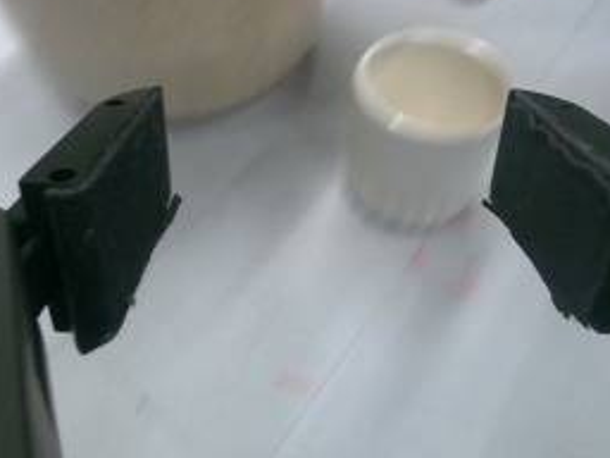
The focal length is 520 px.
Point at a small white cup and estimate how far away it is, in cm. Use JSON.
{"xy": [432, 82], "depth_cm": 23.2}
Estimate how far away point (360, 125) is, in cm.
21.1
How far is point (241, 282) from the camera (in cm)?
23.1
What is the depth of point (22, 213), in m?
0.080
